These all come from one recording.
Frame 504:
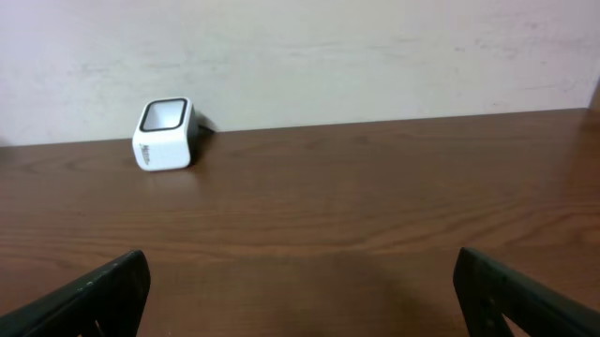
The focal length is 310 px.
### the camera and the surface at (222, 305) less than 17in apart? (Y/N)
Y

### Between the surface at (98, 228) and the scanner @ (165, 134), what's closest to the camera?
the surface at (98, 228)

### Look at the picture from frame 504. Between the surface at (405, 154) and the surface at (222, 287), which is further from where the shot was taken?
the surface at (405, 154)

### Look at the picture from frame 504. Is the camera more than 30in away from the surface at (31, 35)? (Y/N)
N

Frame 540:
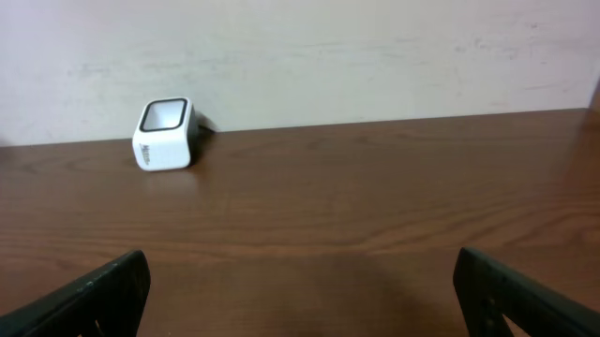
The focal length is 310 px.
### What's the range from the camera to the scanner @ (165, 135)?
19.0in

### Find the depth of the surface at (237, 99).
23.6in

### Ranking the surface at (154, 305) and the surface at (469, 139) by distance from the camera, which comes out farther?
the surface at (469, 139)

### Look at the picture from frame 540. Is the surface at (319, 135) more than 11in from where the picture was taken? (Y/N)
Y

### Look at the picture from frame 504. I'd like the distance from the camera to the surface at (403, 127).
23.1in

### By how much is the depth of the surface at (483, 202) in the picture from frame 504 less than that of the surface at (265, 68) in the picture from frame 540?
7.5in

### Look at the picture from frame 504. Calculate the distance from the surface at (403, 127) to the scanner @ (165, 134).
16.9in

